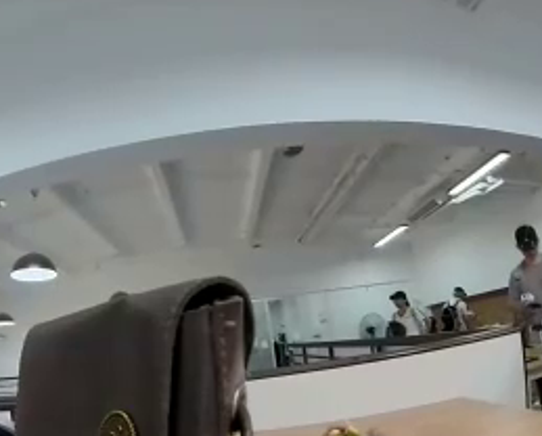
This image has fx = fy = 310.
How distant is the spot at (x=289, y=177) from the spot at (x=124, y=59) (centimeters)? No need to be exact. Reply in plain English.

The spot at (x=124, y=59) and the spot at (x=289, y=177) are 380 cm apart.

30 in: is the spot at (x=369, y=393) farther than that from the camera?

yes

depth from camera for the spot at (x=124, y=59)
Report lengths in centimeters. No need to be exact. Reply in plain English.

In this image, the depth of the spot at (x=124, y=59) is roughly 175 cm.

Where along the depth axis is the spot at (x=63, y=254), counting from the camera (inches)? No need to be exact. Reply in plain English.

The distance between the lens and the spot at (x=63, y=254) is 216 in.

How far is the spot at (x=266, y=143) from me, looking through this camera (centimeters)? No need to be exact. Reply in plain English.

Looking through the camera, the spot at (x=266, y=143) is about 189 cm away.

